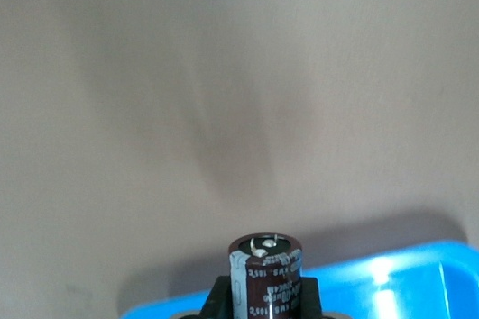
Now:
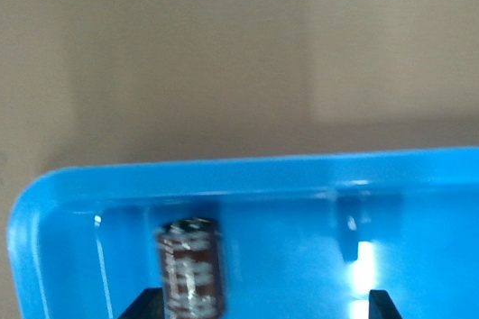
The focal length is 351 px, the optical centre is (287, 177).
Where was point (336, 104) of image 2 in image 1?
[306, 220]
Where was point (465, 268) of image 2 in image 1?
[415, 309]
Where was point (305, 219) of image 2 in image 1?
hidden
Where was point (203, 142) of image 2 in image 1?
[222, 259]
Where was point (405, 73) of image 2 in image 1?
[348, 193]
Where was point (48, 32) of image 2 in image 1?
[104, 208]
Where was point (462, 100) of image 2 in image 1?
[389, 203]
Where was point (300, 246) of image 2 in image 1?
hidden
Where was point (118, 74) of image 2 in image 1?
[156, 226]
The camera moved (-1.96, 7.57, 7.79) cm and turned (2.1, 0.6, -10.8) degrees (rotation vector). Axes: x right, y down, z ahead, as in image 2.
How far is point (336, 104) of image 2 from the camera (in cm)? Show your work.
Same point in image 1: (306, 220)
Lens distortion: small
Without the rotation = (306, 220) rotated by (-2.1, -0.6, 10.8) degrees = (293, 236)
Parallax in y = 236 − 104 = 132 px
Pixels from centre = 236 − 177 = 59 px
Depth = (focal length × move down − pixels from centre × move ahead) ÷ parallax = (351 × 7.57 − 59 × 7.79) ÷ 132 = (2657.07 − 459.61) ÷ 132 = 2197.46 ÷ 132 = 16.6 cm
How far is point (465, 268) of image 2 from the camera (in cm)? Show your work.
Same point in image 1: (415, 309)
Lens distortion: small
Without the rotation = (415, 309) rotated by (-2.1, -0.6, 10.8) degrees = (384, 345)
Parallax in x = 384 − 465 = -81 px
Pixels from centre = 384 − 287 = 97 px
Depth = (focal length × move right − pixels from centre × move ahead) ÷ parallax = (351 × (-1.96) − 97 × 7.79) ÷ (-81) = (-687.96 − 755.63) ÷ (-81) = -1443.59 ÷ (-81) = 17.8 cm
